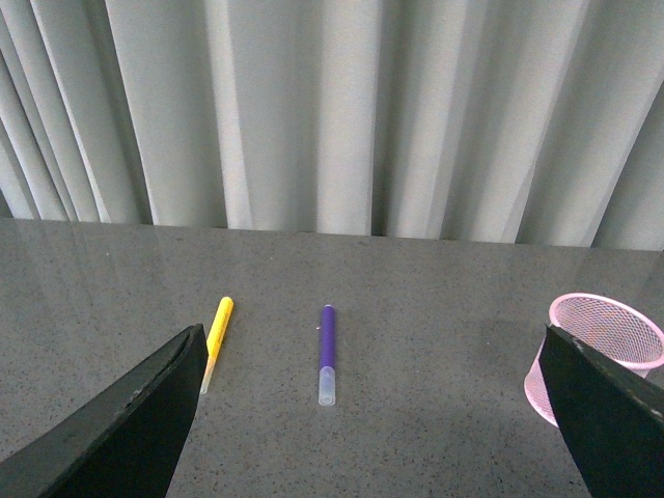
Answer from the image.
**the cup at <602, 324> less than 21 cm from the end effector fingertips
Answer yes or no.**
no

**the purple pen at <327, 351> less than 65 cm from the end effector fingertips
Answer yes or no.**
yes

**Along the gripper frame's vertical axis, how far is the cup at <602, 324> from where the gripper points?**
18.2 cm down

